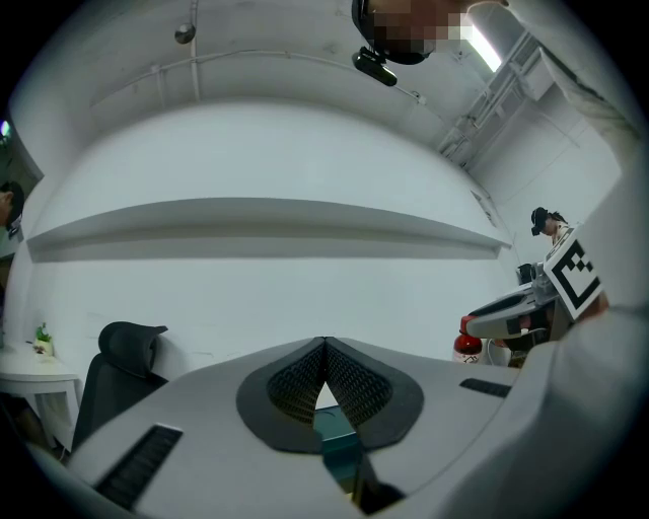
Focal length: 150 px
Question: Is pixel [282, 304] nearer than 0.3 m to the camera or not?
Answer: no

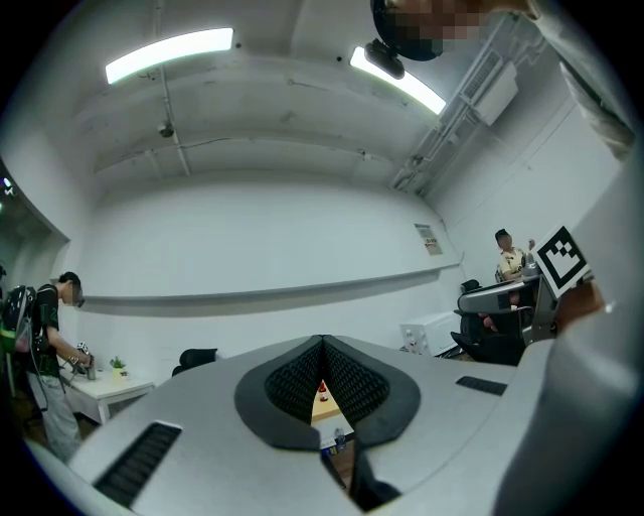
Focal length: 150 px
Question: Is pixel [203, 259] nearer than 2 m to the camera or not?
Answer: yes

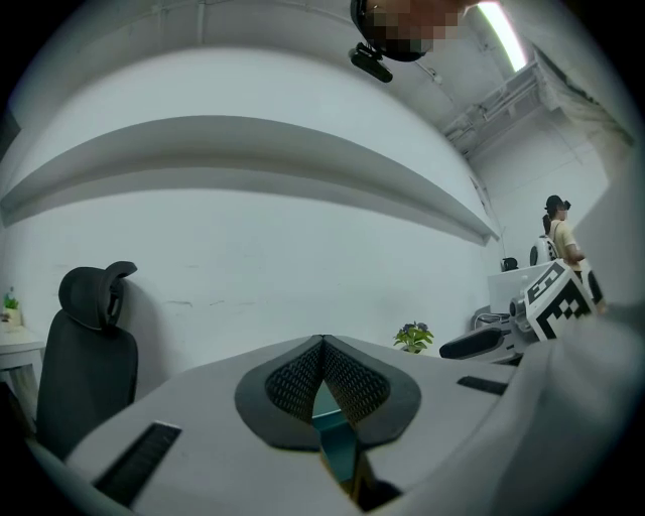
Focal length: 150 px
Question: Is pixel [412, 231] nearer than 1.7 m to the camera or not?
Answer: yes

